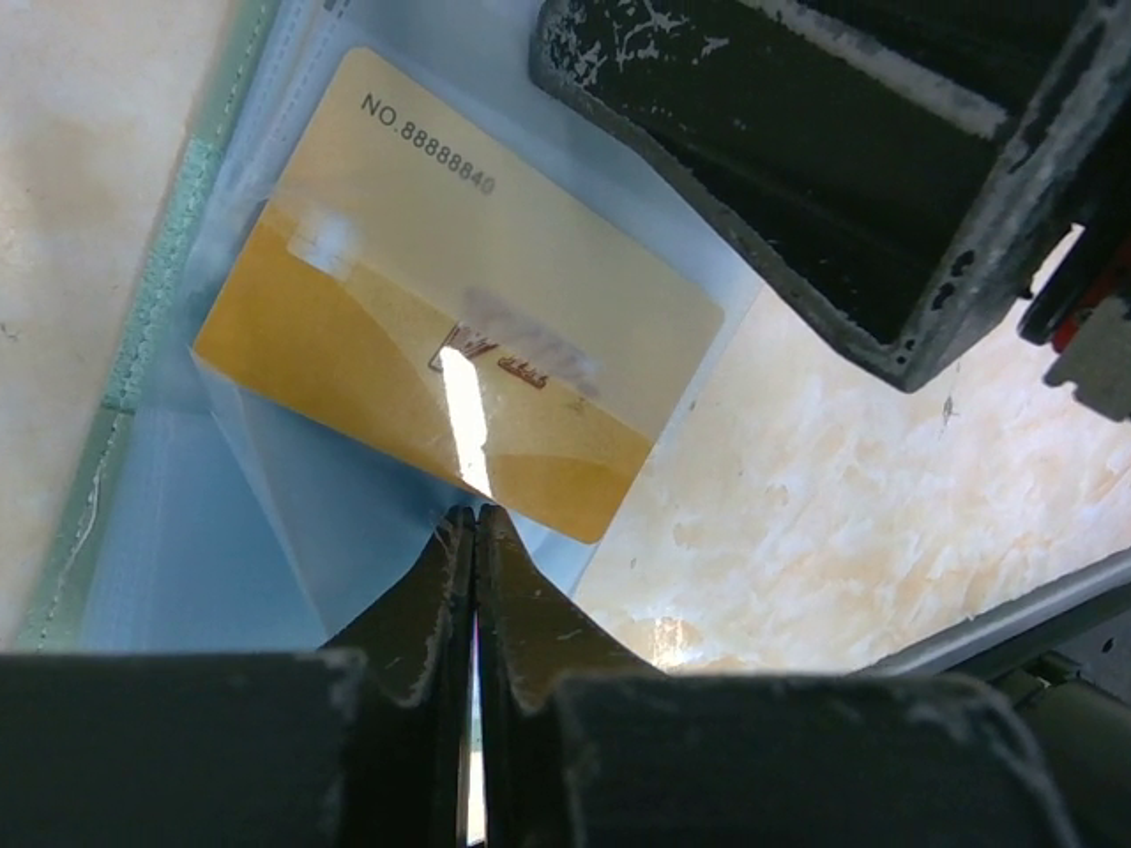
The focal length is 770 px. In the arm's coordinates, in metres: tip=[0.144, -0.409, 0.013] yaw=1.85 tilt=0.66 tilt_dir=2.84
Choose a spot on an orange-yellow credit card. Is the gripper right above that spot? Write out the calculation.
Orange-yellow credit card: pixel (442, 310)
Where the gripper would land: (457, 505)
Offset right in the picture ≈ -0.008 m
Offset up in the picture ≈ 0.043 m
Picture right, in the arm's axes = (cos(yaw), sin(yaw)) = (cos(1.85), sin(1.85)) = (-0.276, 0.961)
Picture up, in the arm's axes = (-sin(yaw), cos(yaw)) = (-0.961, -0.276)
Move = offset right × picture right + offset up × picture up = -0.008 × (-0.276, 0.961) + 0.043 × (-0.961, -0.276) = (-0.039, -0.020) m
Goal = tip + move = (0.144, -0.409) + (-0.039, -0.020) = (0.105, -0.429) m
Length of the move = √((-0.039)² + (-0.020)²) = 0.044 m
Lined up (within 0.02 m)? 0.044 ≥ 0.02, so no
